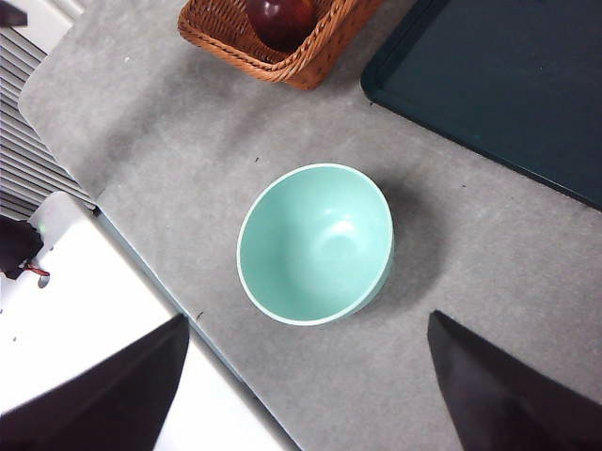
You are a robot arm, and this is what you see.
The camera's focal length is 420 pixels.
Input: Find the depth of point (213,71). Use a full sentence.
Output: Point (213,71) lies at roughly 492 mm from the camera.
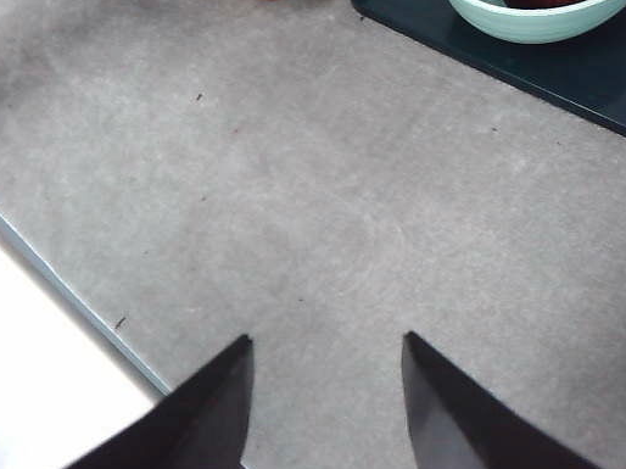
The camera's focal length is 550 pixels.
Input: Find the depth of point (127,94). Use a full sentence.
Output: Point (127,94) lies at roughly 399 mm from the camera.
